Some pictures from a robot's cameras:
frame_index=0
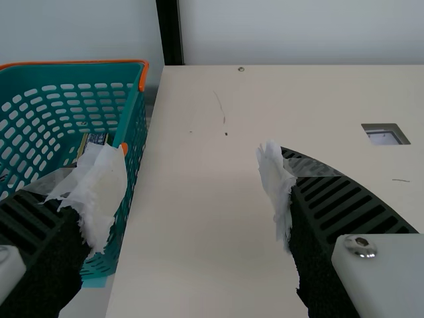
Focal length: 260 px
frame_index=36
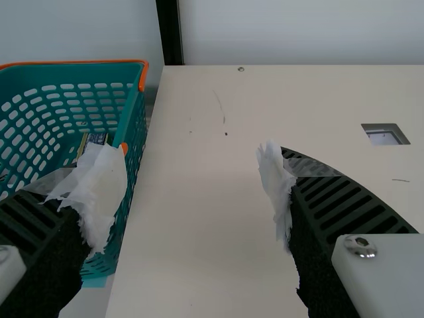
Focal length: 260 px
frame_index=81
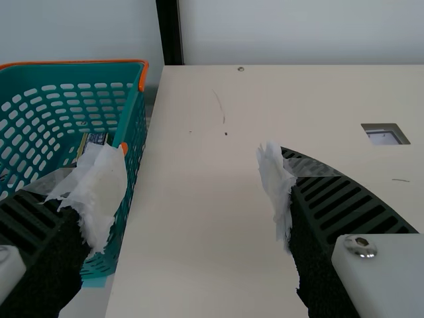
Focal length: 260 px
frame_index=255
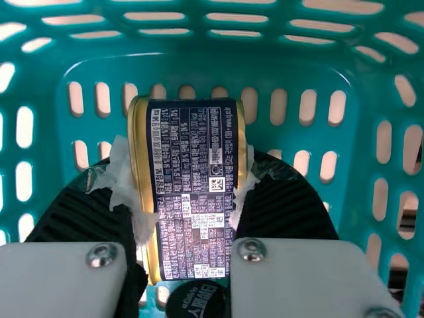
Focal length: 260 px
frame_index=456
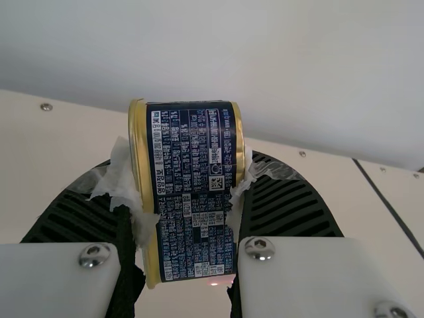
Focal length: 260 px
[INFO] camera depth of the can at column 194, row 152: 105 mm
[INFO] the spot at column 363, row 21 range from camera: 367 mm
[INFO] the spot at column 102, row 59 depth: 364 mm
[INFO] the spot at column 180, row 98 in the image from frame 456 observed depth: 434 mm
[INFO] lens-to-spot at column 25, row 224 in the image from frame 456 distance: 234 mm
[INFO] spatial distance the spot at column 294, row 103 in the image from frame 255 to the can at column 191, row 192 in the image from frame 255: 87 mm
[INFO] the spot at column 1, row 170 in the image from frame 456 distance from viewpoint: 256 mm
